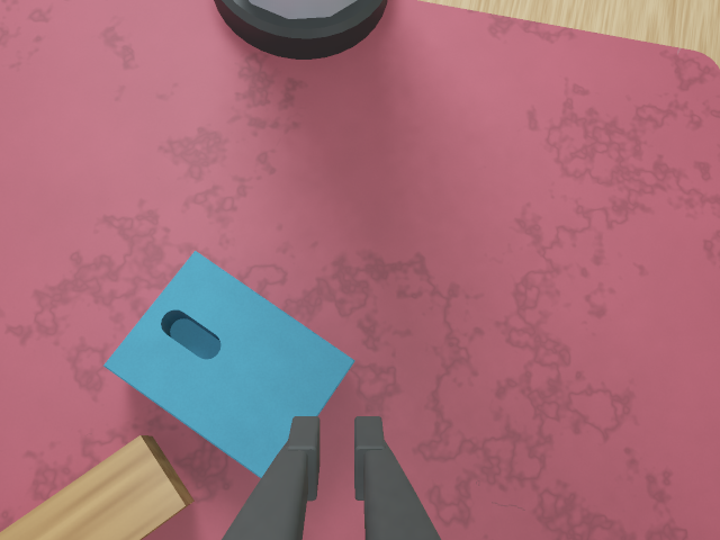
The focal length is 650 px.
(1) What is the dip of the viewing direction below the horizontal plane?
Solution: Approx. 74 degrees
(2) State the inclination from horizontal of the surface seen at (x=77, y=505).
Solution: Approx. 0 degrees
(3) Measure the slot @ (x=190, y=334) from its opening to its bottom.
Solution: Approx. 1.8 centimeters
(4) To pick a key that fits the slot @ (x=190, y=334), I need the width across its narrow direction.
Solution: Approx. 1.0 centimeters
